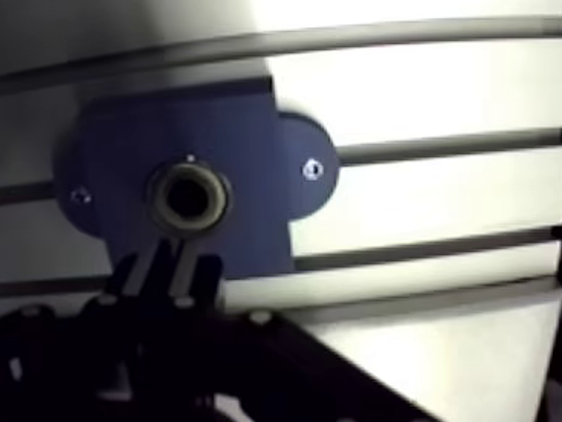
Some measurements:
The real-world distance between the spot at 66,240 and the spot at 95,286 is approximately 29 mm.
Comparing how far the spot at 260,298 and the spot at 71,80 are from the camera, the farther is the spot at 260,298.
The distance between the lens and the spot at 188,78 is 225 mm.
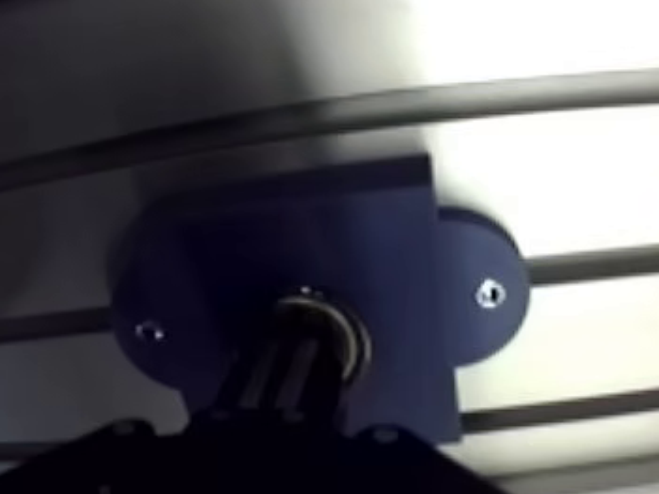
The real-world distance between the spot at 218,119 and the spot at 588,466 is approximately 160 mm.
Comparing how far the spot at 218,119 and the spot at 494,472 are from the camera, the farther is the spot at 494,472.
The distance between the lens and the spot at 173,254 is 177 mm.
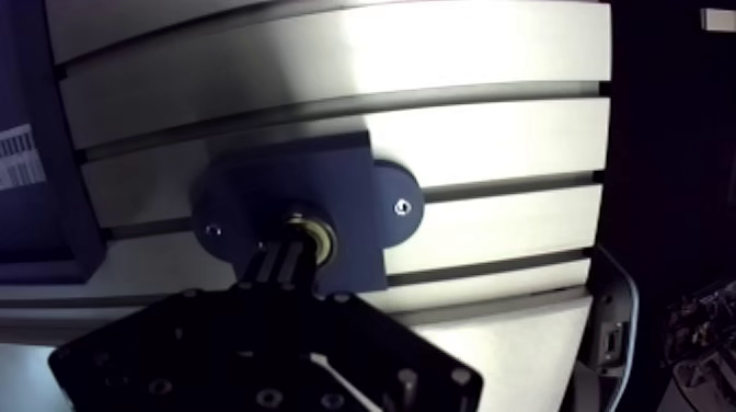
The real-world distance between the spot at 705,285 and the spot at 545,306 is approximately 1940 mm.
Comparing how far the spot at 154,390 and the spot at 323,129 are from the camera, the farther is the spot at 323,129.
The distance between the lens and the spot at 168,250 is 224 mm.
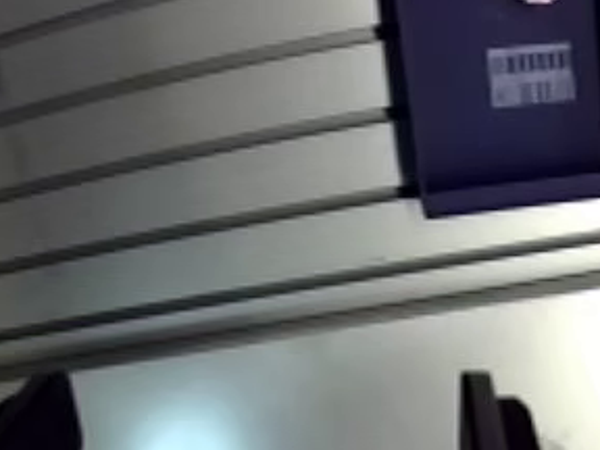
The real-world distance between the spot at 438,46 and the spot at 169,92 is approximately 165 mm.
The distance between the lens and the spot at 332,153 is 490 mm.
